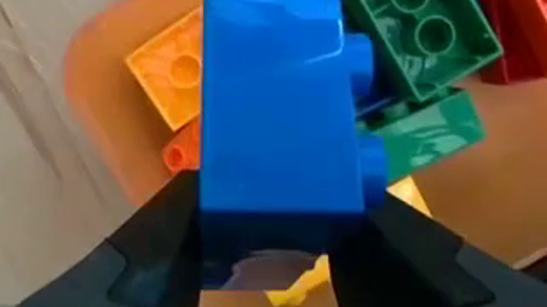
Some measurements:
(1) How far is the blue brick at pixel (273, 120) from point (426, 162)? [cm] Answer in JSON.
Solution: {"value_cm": 13.1}
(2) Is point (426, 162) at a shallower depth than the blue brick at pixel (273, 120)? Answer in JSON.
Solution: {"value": false}
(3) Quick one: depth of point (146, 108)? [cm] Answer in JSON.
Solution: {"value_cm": 22.3}
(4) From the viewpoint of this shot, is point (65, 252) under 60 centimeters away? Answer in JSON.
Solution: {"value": true}
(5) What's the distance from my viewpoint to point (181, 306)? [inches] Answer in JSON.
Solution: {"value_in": 2.8}
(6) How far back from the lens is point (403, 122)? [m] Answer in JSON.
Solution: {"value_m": 0.189}
